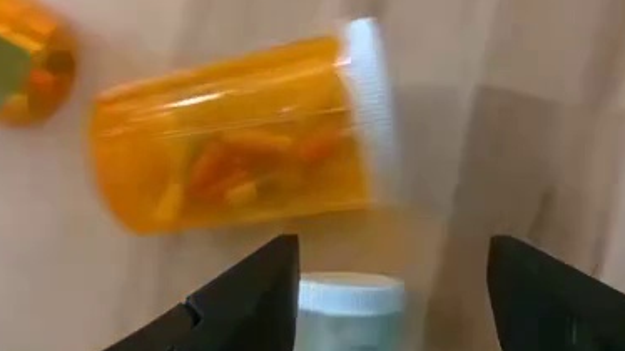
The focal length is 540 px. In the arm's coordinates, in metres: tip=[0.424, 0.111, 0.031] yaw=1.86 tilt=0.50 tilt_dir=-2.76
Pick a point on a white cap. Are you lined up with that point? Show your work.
White cap: at (341, 295)
Where the gripper would land: (399, 259)
Error right in the image ≈ -0.014 m
Error up in the image ≈ -0.008 m
Image right, in the arm's axes = (cos(yaw), sin(yaw)) = (cos(1.86), sin(1.86)) = (-0.285, 0.958)
Image up, in the arm's axes = (-sin(yaw), cos(yaw)) = (-0.958, -0.285)
Move = error right · image right + error up · image up = -0.014 · (-0.285, 0.958) + (-0.008) · (-0.958, -0.285) = (0.012, -0.011) m
New position = tip + move = (0.424, 0.111) + (0.012, -0.011) = (0.436, 0.100) m
Length of the move = √(0.012² + (-0.011)²) = 0.016 m
Lined up (within 0.02 m)? 0.016 < 0.02, so yes
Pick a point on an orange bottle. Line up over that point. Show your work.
Orange bottle: at (248, 139)
Where the gripper would land: (399, 259)
Error right in the image ≈ -0.034 m
Error up in the image ≈ 0.028 m
Image right, in the arm's axes = (cos(yaw), sin(yaw)) = (cos(1.86), sin(1.86)) = (-0.285, 0.958)
Image up, in the arm's axes = (-sin(yaw), cos(yaw)) = (-0.958, -0.285)
Move = error right · image right + error up · image up = -0.034 · (-0.285, 0.958) + 0.028 · (-0.958, -0.285) = (-0.017, -0.041) m
New position = tip + move = (0.424, 0.111) + (-0.017, -0.041) = (0.407, 0.070) m
Length of the move = √((-0.017)² + (-0.041)²) = 0.044 m
Lined up before the move (within 0.02 m)? 0.044 ≥ 0.02, so no
